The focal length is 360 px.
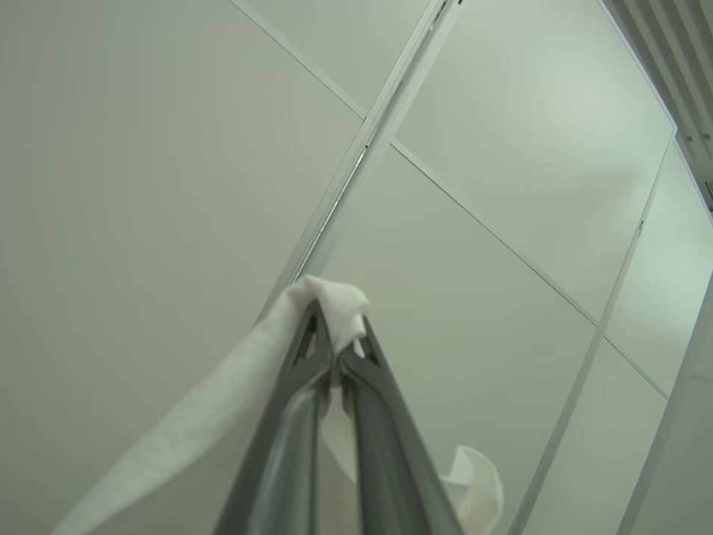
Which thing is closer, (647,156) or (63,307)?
(63,307)

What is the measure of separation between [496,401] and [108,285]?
0.978 metres

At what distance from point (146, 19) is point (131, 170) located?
240 mm

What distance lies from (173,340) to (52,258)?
0.219 m

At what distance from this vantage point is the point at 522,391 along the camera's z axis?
3.522ft

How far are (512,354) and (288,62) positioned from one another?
3.019 ft

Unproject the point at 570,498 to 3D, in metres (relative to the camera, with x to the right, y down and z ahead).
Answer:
(0.705, 0.763, 1.167)

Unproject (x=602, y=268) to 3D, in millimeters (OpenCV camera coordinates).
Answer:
(808, 4, 1213)

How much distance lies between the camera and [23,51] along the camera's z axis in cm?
48.4

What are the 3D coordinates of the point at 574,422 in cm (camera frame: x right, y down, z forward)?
(71.5, 50.8, 118.2)

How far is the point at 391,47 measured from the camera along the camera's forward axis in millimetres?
811

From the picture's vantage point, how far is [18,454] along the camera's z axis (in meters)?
0.499

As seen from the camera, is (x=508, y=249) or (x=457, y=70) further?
(x=508, y=249)

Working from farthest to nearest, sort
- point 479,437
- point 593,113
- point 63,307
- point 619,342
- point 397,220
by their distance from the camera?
point 619,342
point 593,113
point 479,437
point 397,220
point 63,307

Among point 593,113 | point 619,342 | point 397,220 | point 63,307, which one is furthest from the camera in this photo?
point 619,342

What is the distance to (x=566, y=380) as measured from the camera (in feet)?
3.876

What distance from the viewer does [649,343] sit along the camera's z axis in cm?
138.4

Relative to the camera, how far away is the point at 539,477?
1087 millimetres

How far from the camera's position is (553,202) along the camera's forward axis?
1085mm

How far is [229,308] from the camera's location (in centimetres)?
66.3

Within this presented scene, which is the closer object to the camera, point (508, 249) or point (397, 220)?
point (397, 220)

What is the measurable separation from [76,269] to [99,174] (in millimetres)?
149

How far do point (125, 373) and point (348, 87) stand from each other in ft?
2.244
